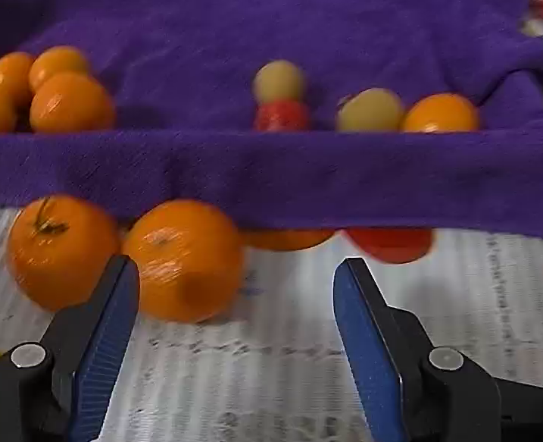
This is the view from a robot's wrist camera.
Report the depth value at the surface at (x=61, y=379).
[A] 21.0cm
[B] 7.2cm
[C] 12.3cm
B
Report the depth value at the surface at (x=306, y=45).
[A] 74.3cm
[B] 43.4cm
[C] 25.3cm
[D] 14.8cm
C
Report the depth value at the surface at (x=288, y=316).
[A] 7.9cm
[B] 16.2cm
B
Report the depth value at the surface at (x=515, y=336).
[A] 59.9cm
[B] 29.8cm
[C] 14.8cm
C
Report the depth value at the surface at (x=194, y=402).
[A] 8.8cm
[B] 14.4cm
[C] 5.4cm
B
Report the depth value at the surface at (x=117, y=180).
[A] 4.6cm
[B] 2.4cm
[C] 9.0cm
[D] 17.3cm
D
